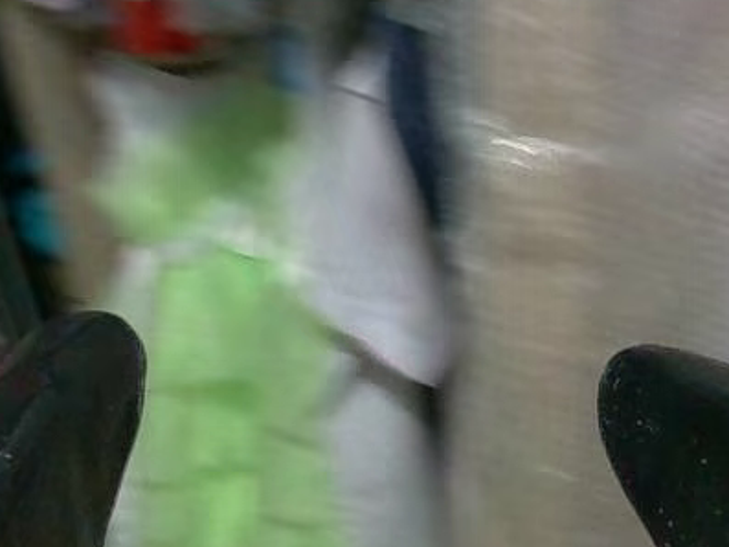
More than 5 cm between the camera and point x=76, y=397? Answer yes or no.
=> Yes.
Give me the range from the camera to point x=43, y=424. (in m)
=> About 0.067 m.
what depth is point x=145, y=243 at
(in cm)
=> About 77.8 cm.
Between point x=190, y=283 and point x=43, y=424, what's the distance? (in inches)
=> About 27.6 in.
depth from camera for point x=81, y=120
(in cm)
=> About 83.3 cm.
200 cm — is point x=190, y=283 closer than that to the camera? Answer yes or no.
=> Yes.
